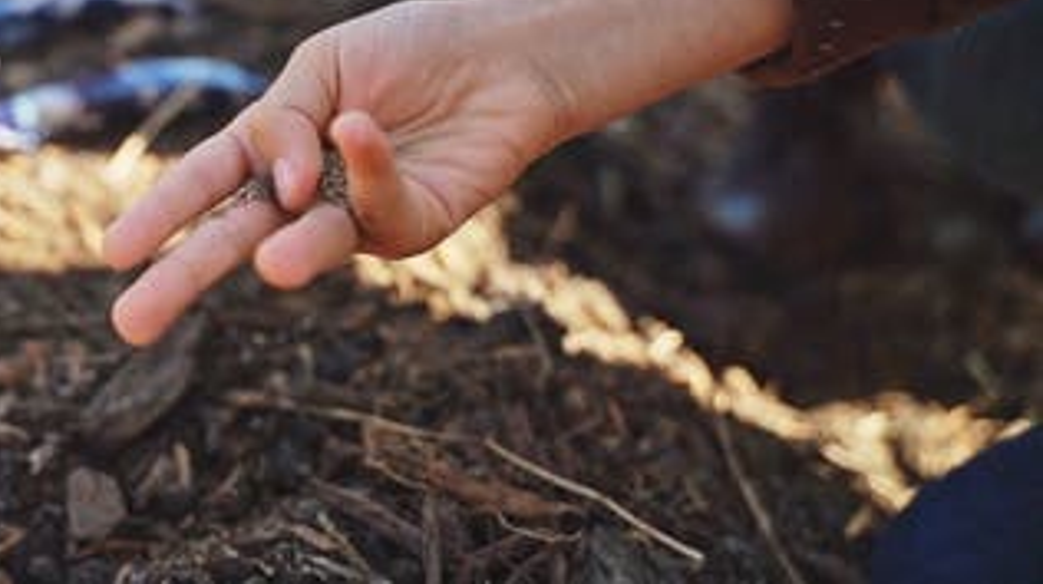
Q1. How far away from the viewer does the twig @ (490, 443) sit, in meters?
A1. I'd estimate 0.721 meters.

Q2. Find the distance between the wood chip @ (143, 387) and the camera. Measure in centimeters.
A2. I'd estimate 73.0 centimeters.

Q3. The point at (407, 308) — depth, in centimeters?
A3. About 78.8 centimeters from the camera.

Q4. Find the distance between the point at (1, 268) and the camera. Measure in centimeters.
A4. 80.9 centimeters, roughly.

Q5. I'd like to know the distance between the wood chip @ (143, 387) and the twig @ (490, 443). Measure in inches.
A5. Around 4.2 inches.

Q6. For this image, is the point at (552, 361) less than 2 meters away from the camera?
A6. Yes

